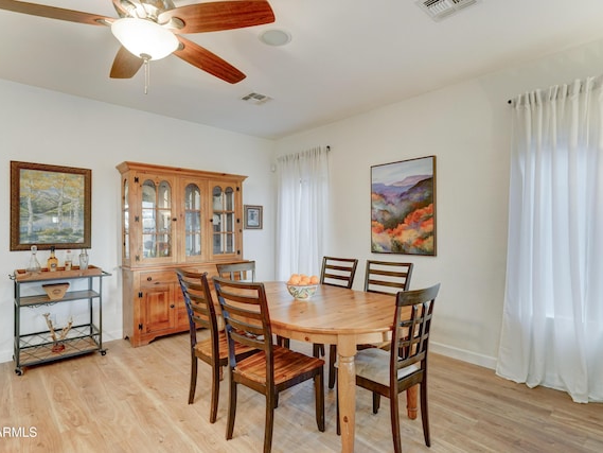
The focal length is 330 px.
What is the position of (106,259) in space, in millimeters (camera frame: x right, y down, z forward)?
(-2213, 373, 3768)

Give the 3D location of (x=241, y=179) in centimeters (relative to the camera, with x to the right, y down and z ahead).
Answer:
(-81, -62, 446)

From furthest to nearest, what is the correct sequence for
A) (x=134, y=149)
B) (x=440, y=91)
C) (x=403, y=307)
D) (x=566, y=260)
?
(x=134, y=149), (x=440, y=91), (x=566, y=260), (x=403, y=307)

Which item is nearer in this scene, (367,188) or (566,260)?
(566,260)

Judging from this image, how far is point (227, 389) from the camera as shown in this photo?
2.64 meters

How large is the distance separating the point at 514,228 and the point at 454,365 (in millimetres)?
1360

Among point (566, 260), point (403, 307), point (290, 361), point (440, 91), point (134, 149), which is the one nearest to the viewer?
point (403, 307)

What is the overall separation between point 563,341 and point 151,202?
4053mm

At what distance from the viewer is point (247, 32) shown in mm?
2361

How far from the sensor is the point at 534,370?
269cm

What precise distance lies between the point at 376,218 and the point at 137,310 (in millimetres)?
2829

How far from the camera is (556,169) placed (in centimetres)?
262

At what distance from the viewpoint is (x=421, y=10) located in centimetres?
215

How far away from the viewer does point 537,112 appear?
2.70 m

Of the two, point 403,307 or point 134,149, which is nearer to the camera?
point 403,307

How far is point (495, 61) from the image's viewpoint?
2.82 metres

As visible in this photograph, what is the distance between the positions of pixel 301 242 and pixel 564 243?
9.61 feet

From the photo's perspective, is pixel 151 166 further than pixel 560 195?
Yes

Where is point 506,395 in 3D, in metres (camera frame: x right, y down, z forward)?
(1.56, 1.28, 2.55)

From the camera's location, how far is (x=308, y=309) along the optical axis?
2141mm

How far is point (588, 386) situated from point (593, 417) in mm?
284

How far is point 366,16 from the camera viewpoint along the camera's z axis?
2215mm

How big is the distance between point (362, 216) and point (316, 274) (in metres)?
1.04
